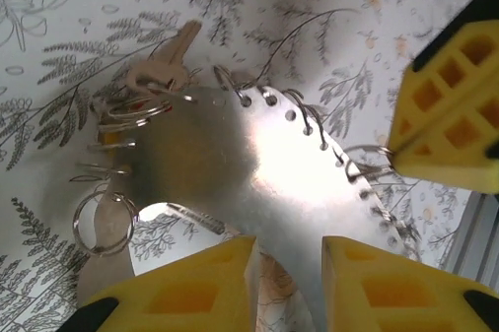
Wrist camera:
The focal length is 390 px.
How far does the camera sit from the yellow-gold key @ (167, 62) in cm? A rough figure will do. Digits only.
18

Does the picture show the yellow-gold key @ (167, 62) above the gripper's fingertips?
yes

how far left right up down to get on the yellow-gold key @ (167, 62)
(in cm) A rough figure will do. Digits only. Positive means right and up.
-6, +1

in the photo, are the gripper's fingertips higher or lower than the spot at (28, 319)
higher

